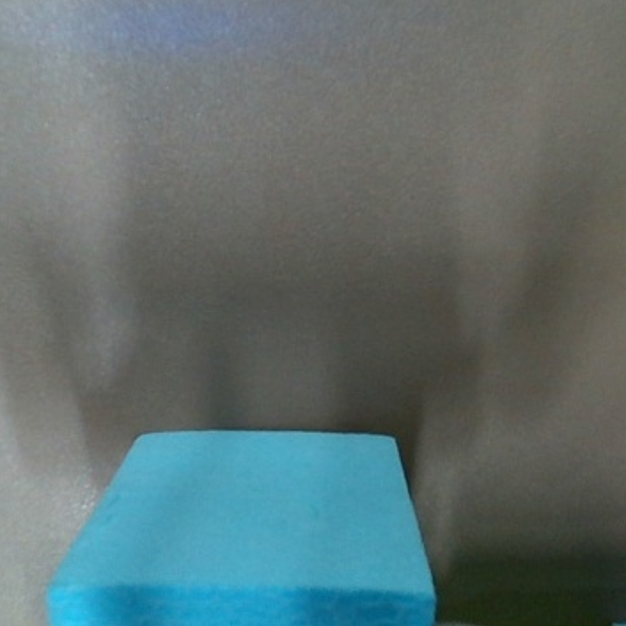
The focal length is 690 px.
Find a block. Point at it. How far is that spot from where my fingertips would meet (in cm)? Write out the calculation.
Where the fingertips would meet: pixel (263, 582), depth ≈ 16.4 cm
Block: pixel (243, 594), depth ≈ 10.0 cm
Forward = object depth - fingertip depth = 10.0 - 16.4 = -6.4 cm
Right of the fingertips ≈ 0.1 cm
Down from the fingertips ≈ -2.1 cm
Straight-line distance = sqrt(forward^2 + right^2 + down^2) = sqrt((-6.4)^2 + 0.1^2 + (-2.1)^2) = 6.7 cm
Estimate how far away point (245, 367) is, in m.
0.157
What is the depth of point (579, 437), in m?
0.172
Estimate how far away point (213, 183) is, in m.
0.143
